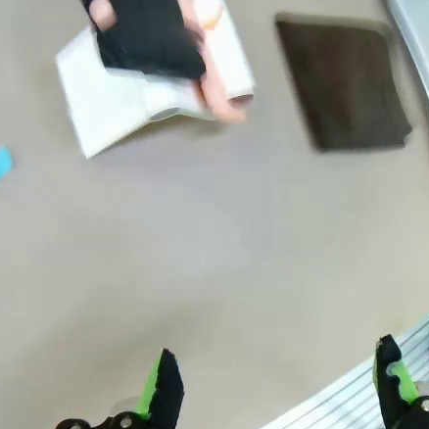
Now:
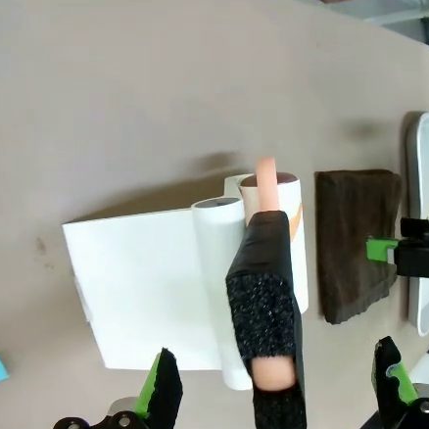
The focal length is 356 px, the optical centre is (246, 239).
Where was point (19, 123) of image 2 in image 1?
[33, 19]
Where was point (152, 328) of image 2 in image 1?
[107, 103]
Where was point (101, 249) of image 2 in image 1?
[77, 64]
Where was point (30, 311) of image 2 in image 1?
[35, 118]
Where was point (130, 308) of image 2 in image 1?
[95, 94]
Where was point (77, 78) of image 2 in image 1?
out of view
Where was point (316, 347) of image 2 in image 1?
[317, 182]
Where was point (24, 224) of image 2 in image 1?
[35, 67]
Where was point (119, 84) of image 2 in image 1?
out of view
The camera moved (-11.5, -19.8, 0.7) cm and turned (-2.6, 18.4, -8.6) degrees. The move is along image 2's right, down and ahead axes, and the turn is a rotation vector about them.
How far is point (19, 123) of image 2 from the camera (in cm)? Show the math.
In image 1: (33, 19)
Lens distortion: too large to triangulate
Estimated depth ≈ 16.8 cm
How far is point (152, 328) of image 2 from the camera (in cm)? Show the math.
In image 1: (107, 103)
Lens distortion: too large to triangulate
Estimated depth ≈ 20.4 cm
